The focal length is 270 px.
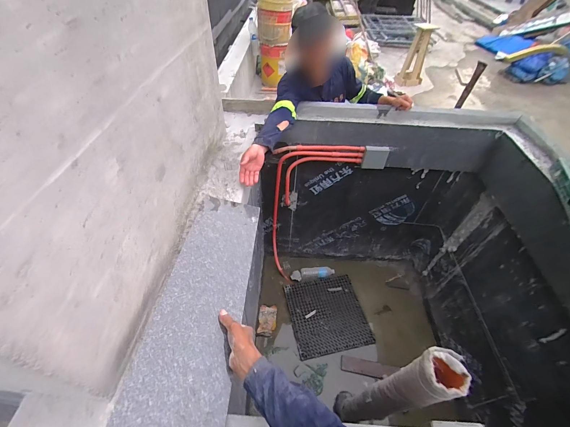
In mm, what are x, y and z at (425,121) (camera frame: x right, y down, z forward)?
(756, -493, 1460)

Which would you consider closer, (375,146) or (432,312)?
(375,146)

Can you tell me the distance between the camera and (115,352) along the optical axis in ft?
1.962

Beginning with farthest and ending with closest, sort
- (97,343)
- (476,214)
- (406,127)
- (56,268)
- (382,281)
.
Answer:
(382,281), (476,214), (406,127), (97,343), (56,268)

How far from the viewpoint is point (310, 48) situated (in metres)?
1.230

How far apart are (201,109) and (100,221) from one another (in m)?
0.607

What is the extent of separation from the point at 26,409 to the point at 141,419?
30.2cm

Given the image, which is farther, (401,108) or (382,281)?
(382,281)

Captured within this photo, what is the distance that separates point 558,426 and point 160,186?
1.579m

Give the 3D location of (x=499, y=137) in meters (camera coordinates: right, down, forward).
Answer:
(0.976, -0.348, 1.239)

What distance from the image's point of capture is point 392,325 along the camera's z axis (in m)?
1.793

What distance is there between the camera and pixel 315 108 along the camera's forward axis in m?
1.433

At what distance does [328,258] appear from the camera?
7.099 ft

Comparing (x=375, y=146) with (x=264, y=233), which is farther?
(x=264, y=233)

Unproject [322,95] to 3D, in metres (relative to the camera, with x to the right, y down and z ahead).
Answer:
(0.200, -0.622, 1.427)

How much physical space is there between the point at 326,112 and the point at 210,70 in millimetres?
648

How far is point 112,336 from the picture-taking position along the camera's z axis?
1.897ft

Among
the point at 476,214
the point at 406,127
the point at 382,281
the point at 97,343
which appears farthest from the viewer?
the point at 382,281

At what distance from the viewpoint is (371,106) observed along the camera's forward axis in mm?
1408

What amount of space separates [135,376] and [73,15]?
0.622 meters

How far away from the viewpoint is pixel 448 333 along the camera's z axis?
158.8 centimetres

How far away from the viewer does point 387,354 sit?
193.4 cm

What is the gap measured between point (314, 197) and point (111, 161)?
1.280 meters
